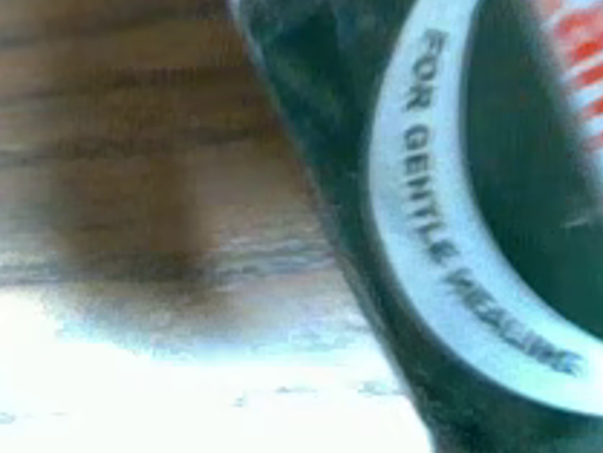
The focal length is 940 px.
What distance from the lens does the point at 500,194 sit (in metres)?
0.087

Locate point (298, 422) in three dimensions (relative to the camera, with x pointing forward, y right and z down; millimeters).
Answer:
(122, 0, 25)

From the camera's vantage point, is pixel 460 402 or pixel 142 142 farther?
pixel 142 142

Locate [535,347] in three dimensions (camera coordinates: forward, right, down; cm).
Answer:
(9.0, 2.3, 1.2)

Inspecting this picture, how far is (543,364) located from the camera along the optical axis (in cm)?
9.0

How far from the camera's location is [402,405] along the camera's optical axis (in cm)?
12.2

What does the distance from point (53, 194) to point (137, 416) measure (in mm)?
30

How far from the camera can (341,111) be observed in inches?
3.33

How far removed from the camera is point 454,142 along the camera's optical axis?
0.086 meters

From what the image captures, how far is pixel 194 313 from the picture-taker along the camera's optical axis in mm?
118

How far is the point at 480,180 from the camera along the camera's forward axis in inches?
3.40

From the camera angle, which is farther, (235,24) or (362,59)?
(235,24)

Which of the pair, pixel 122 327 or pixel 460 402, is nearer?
pixel 460 402

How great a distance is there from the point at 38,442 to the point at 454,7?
7.7 centimetres

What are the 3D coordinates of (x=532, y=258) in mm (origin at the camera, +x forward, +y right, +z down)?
(88, 22, 3)

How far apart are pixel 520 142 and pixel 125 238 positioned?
5.2 cm

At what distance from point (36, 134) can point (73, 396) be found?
0.110ft

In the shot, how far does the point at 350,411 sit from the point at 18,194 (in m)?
0.050

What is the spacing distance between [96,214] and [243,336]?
2.4cm

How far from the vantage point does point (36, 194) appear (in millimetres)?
113

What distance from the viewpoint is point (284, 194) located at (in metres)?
0.115
